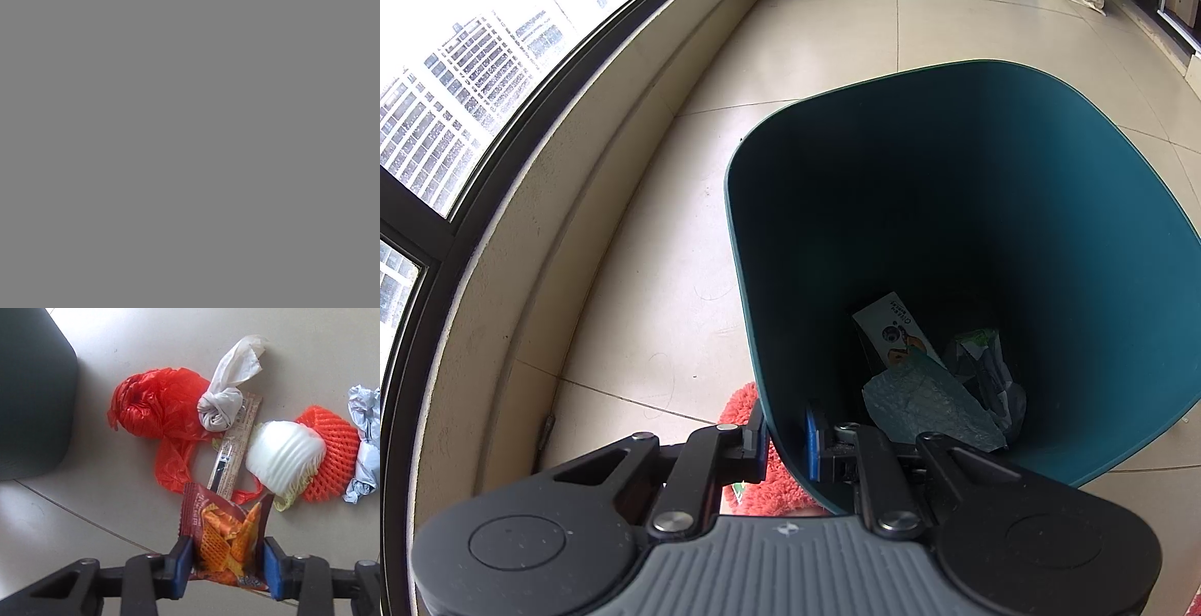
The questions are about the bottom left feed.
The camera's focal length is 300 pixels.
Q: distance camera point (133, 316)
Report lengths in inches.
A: 14.8 in.
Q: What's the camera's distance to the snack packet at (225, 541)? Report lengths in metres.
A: 0.126 m.
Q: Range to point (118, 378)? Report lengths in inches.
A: 14.0 in.
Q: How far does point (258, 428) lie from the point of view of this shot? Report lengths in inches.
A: 12.2 in.
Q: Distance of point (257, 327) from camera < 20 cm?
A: No.
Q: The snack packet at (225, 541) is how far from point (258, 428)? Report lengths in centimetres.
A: 20.4 cm.
